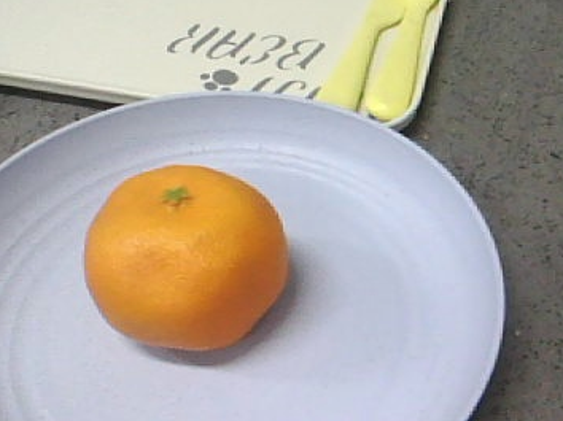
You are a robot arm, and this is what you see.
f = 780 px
Does a rightward nudge carry the orange at (185, 242) away from the centre or toward the centre of the image? toward the centre
The orange at (185, 242) should sit in the middle of the final image. Trimming is not allowed, only adding canvas: which side, right or left? left
